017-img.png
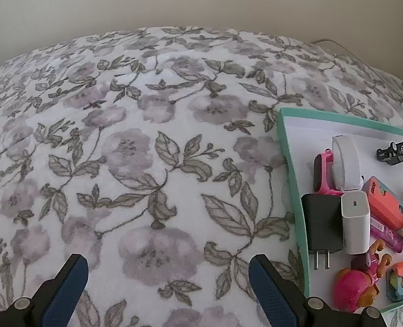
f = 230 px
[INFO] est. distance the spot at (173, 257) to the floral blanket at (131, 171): 0.11 m
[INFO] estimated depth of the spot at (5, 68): 0.51 m
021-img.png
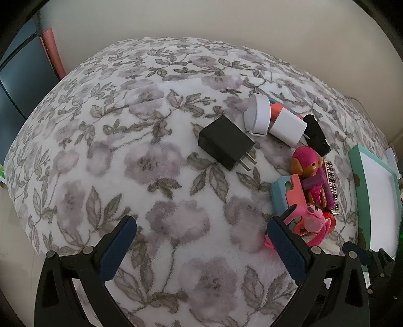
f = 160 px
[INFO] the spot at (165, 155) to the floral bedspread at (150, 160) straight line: 0.02 m
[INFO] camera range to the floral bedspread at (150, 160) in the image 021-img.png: 0.18 m
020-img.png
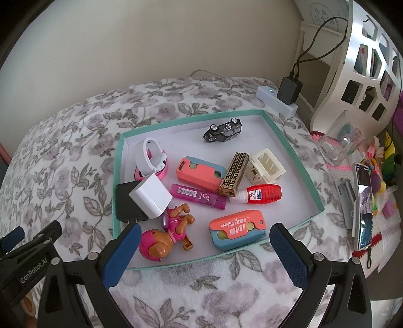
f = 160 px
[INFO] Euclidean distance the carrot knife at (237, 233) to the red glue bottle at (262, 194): 0.06 m
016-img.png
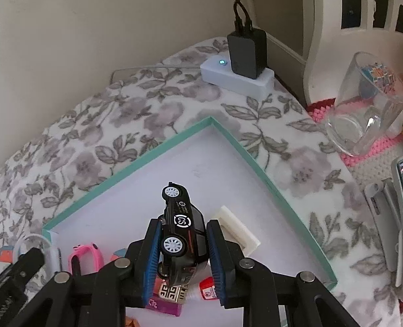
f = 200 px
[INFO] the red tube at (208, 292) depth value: 0.16 m
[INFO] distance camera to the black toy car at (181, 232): 0.10 m
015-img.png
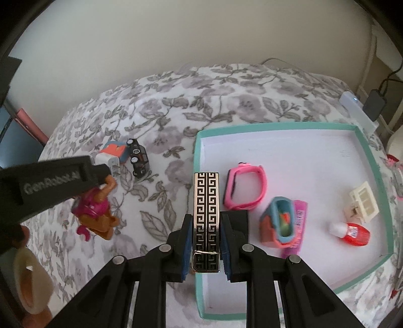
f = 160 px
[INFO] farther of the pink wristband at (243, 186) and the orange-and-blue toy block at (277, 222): the pink wristband
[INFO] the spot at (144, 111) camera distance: 0.31 m
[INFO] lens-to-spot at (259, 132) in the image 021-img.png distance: 0.19 m
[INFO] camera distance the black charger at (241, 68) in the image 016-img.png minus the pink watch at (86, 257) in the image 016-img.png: 0.05 m
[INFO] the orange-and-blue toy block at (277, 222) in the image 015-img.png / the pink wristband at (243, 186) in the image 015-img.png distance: 0.09 m
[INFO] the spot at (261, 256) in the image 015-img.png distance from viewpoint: 0.07 m
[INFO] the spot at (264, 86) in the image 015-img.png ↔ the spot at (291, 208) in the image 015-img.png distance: 0.29 m
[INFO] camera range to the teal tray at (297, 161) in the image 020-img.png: 0.23 m
